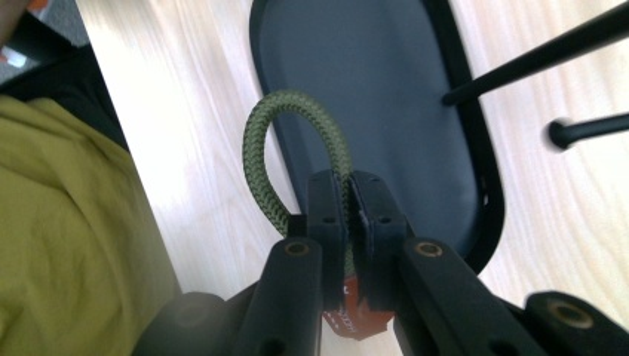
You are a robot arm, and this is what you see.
- Is distance camera to the spot at (390, 150) smaller than 20 centimeters?
= No.
- So how far away from us is the spot at (292, 239) in this picture (centimetres)? No need to be exact.
= 7
- Could you estimate how far the spot at (113, 91) is from the camera (centimetres)? No need to be exact.
= 28
